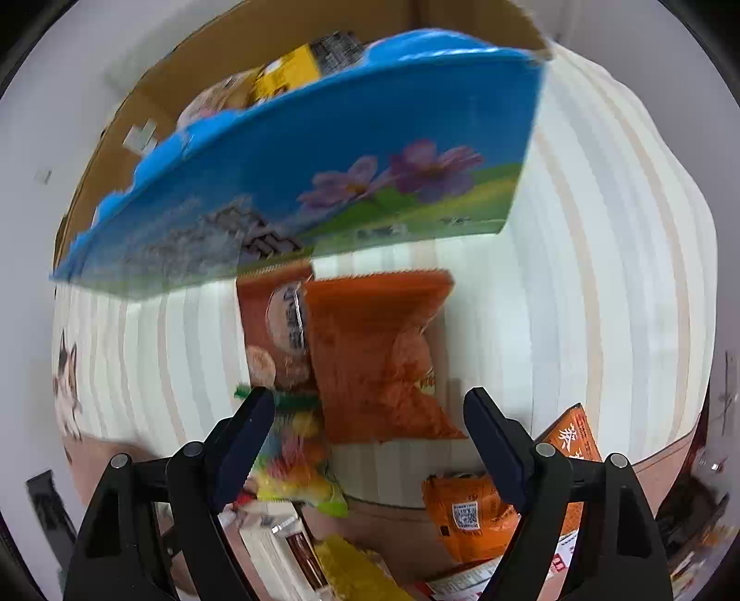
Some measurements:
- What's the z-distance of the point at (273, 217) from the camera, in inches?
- 5.0 inches
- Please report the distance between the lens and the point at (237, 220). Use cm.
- 12.3 centimeters
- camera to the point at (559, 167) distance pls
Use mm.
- 147 millimeters
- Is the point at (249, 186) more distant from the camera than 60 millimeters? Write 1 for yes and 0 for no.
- 1
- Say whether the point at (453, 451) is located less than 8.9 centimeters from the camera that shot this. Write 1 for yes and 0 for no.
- 0
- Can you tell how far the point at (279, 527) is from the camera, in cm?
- 16.6 centimeters
